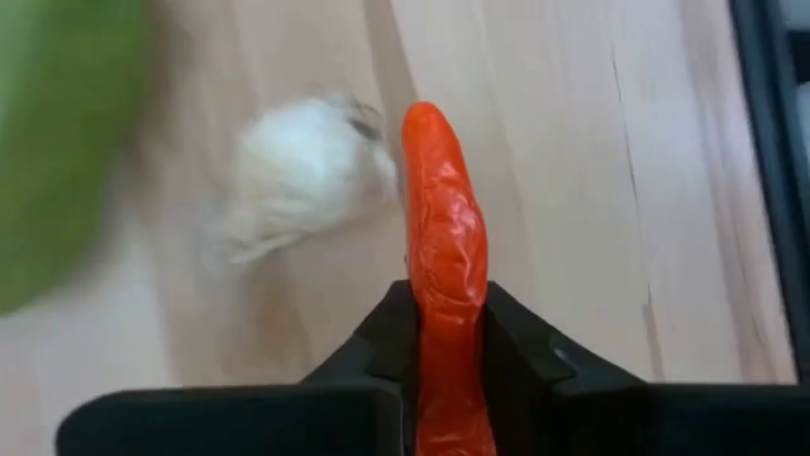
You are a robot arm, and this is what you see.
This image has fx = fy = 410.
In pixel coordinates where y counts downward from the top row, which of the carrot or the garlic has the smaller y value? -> the garlic
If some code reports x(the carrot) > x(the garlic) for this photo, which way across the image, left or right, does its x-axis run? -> right
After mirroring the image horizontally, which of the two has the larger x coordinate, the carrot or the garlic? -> the garlic
